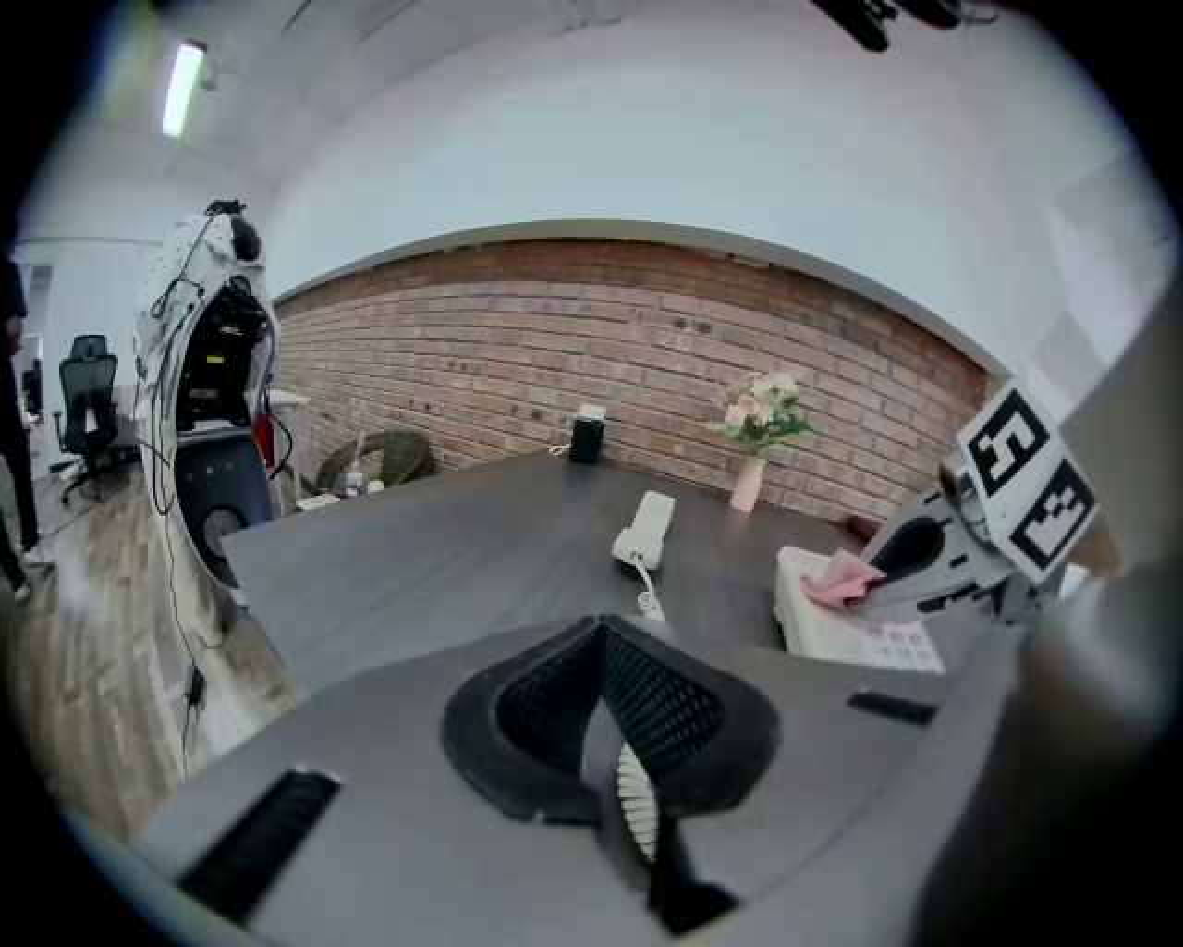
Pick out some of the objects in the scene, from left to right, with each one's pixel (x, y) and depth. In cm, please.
plastic bottle: [353, 485]; 86.7 cm
wicker chair: [407, 457]; 95.5 cm
black pen holder: [586, 437]; 72.0 cm
white telephone handset: [642, 541]; 27.5 cm
pink flower vase: [743, 496]; 62.2 cm
flower bouquet: [758, 407]; 50.6 cm

